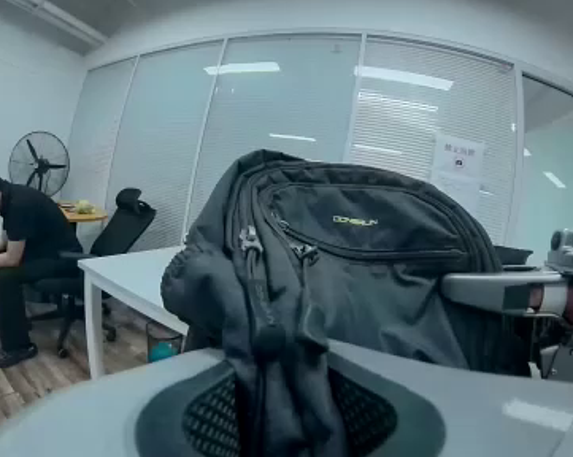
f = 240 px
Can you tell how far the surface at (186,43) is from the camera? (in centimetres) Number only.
169.3
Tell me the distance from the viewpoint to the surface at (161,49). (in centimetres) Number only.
177.3
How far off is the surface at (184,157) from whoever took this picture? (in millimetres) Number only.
1732
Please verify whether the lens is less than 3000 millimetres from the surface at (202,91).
Yep.
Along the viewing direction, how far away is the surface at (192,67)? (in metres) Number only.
1.703
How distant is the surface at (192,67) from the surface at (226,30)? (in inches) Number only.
16.3
